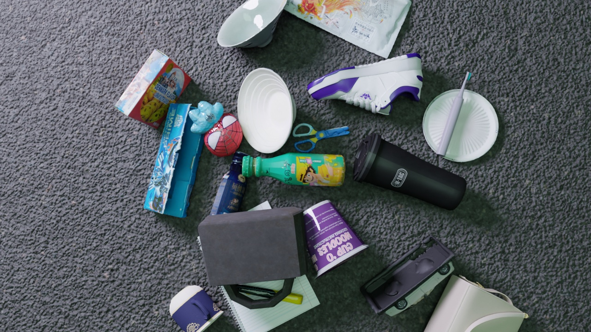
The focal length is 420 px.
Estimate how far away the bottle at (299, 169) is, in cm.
88.2
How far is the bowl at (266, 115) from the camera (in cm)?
89.7
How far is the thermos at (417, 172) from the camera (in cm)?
86.4
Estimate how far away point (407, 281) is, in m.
0.821
